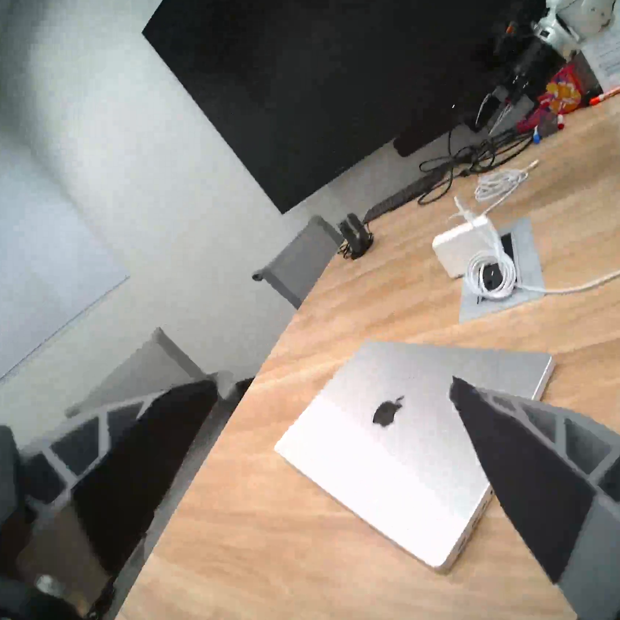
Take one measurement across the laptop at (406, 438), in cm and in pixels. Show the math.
True size ≈ 21.7 cm
Edges: (357, 515), (465, 348)
Size in the image = √((465 − 357)² + (515 − 348)²) = 199 px
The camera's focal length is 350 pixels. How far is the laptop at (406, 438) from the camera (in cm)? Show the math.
Depth = focal length × true size ÷ size in the image = 350 × 21.7 ÷ 199 = 38.2 cm
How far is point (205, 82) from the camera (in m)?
1.301
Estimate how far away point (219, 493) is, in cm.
51.0
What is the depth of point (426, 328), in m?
0.536
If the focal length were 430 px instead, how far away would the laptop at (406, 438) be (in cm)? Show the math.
Depth = focal length × true size ÷ size in the image = 430 × 21.7 ÷ 199 = 46.9 cm
